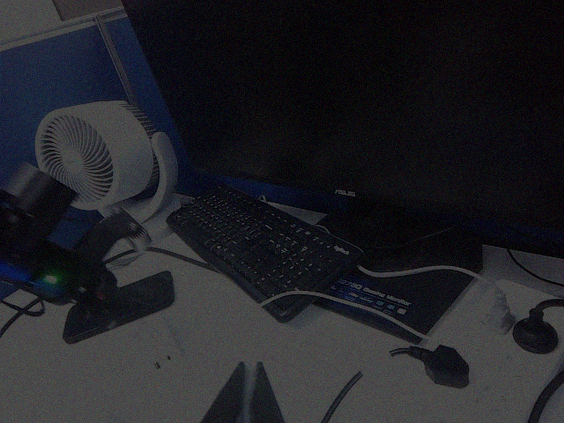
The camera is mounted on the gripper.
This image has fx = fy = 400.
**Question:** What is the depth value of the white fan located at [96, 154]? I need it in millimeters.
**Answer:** 758 mm.

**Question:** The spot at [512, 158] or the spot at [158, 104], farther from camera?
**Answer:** The spot at [158, 104].

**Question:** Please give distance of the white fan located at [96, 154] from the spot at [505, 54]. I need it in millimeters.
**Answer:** 692 mm.

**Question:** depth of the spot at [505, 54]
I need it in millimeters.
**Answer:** 306 mm.

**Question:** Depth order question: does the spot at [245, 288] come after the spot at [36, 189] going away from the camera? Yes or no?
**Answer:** Yes.

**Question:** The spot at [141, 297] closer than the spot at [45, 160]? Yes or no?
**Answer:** Yes.

